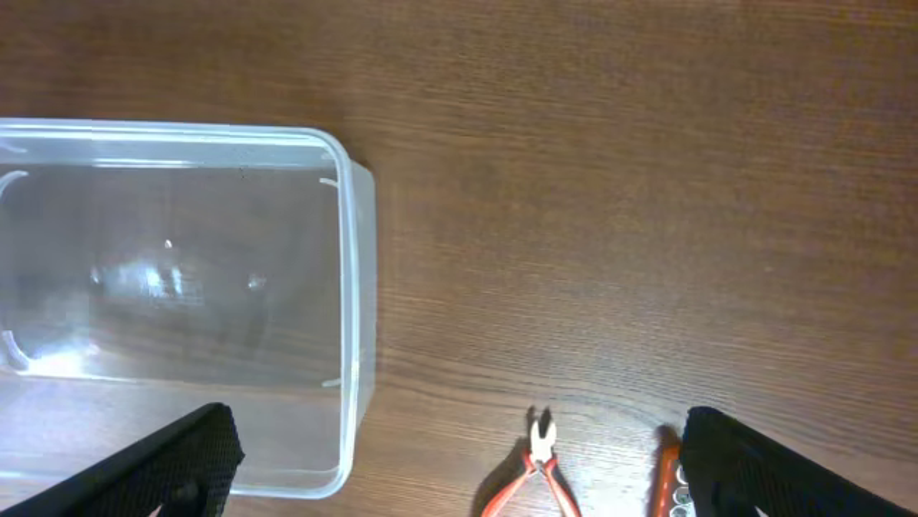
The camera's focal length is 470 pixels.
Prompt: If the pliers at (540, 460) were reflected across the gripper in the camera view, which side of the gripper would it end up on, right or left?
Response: left

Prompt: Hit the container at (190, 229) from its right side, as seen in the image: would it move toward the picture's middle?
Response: no

